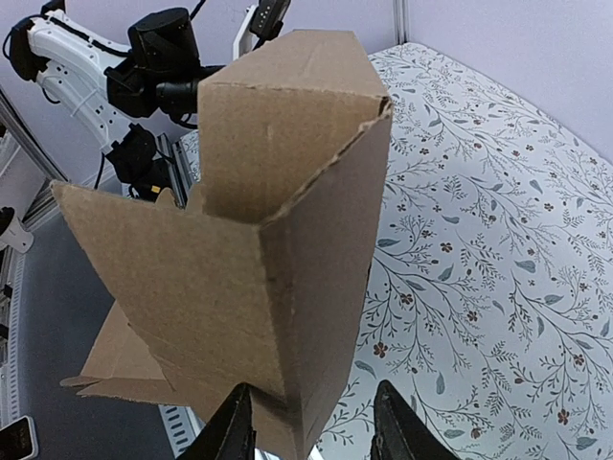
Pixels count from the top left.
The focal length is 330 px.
**Is the pixel column number of the flower-patterned table cover at (x=486, y=320) higher than that of the image's centre column?**
yes

**Counting pixel columns from the left edge, does the flower-patterned table cover at (x=486, y=320) come before the middle column?**
no

